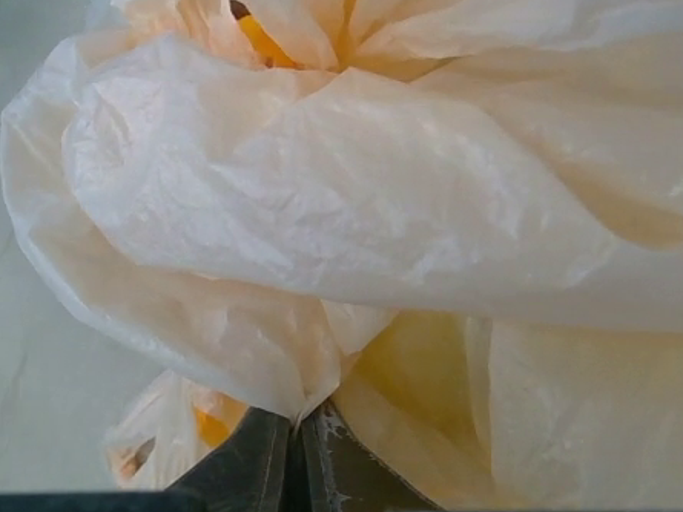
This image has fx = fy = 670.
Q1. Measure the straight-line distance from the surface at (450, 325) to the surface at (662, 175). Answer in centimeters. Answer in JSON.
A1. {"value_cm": 5.7}

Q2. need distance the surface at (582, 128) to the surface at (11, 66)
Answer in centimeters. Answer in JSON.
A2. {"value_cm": 26.9}

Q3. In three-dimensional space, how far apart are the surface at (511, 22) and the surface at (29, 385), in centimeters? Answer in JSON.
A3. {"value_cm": 25.8}

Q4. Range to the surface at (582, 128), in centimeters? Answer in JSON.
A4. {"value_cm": 15.0}

